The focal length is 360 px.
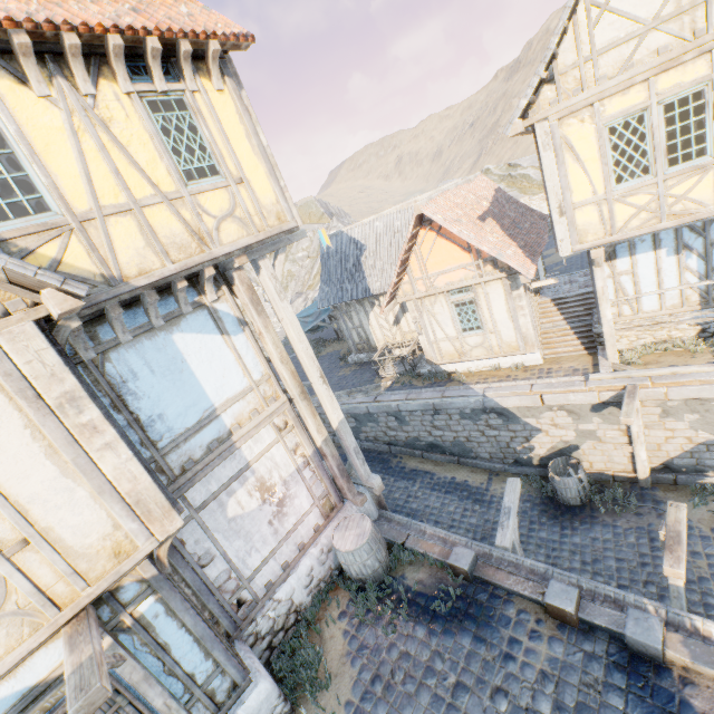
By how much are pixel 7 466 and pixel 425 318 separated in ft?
39.2

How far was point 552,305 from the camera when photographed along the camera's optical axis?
42.8ft

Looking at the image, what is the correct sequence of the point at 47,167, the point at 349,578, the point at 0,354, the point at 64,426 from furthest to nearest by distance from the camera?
the point at 349,578 → the point at 47,167 → the point at 64,426 → the point at 0,354

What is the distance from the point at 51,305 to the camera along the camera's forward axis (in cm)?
344

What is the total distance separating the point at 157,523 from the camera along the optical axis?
4.58 m

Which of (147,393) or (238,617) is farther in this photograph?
(238,617)

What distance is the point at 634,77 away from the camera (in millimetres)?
6750

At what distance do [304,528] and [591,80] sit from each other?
10.8 meters

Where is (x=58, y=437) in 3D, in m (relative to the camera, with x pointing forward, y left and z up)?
(3.90, 3.26, -0.88)

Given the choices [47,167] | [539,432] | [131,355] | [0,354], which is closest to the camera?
[0,354]

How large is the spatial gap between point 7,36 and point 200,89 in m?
2.34

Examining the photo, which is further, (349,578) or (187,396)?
(349,578)

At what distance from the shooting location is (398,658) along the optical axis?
6.00 meters

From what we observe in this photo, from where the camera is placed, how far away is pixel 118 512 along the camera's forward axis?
14.0 ft

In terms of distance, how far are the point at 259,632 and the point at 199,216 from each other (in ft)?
24.0

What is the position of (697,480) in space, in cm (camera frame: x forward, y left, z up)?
(980, -935, -338)

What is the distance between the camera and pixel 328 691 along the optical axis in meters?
5.97

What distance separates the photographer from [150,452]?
5555mm

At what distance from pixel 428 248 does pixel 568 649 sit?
1043 cm

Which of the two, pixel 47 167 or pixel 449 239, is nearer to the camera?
pixel 47 167

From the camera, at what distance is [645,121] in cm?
701

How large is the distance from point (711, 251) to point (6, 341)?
13.9 metres

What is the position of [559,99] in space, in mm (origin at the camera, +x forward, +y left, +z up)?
(7359, -4174, 5301)
